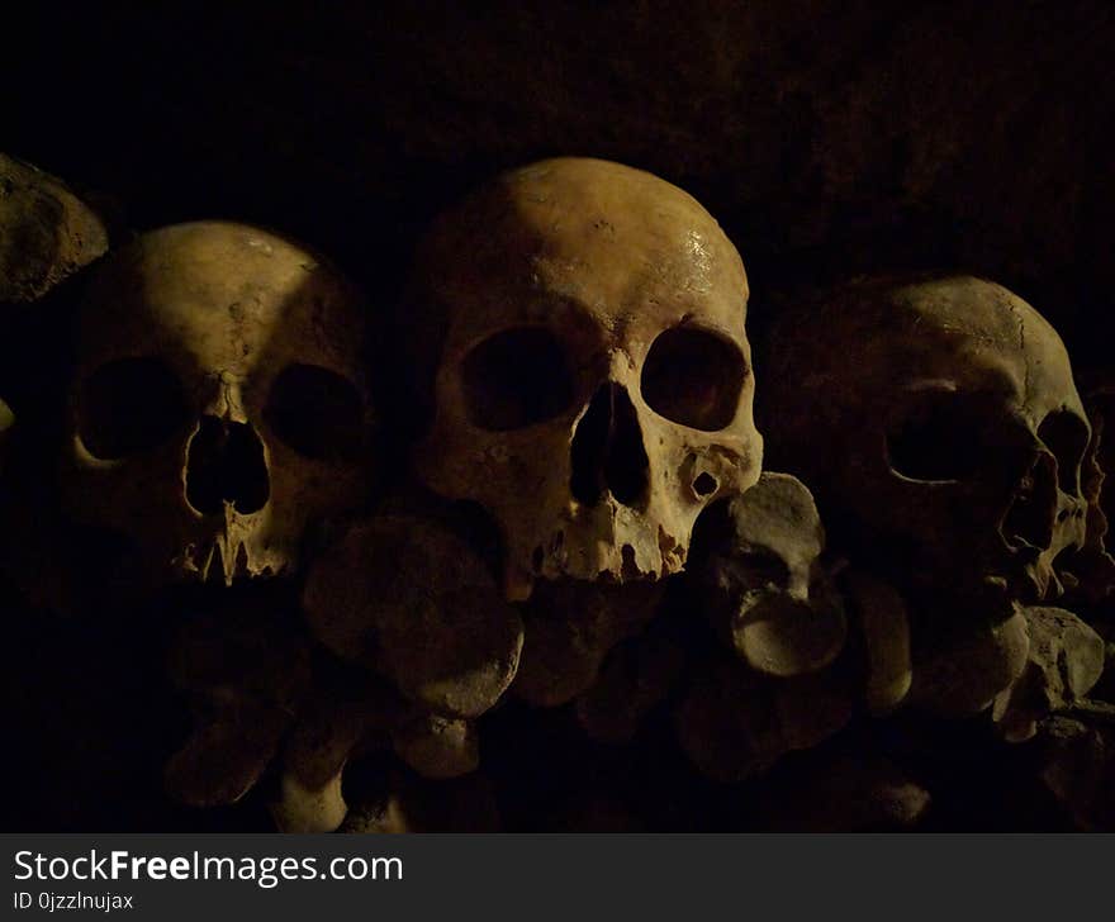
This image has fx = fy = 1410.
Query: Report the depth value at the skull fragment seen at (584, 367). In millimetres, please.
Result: about 524 mm
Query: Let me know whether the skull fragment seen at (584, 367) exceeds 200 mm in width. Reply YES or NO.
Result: NO
